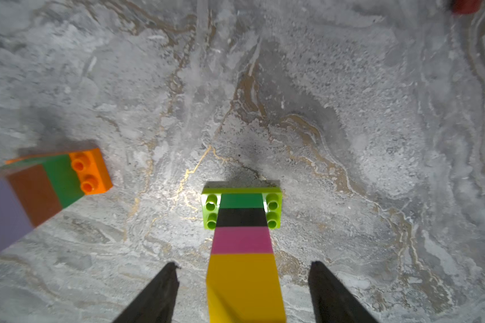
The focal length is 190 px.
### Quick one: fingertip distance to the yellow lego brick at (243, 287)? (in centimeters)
1.8 cm

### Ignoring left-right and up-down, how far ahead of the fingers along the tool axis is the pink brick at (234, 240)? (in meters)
0.009 m

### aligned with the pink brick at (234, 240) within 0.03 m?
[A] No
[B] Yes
B

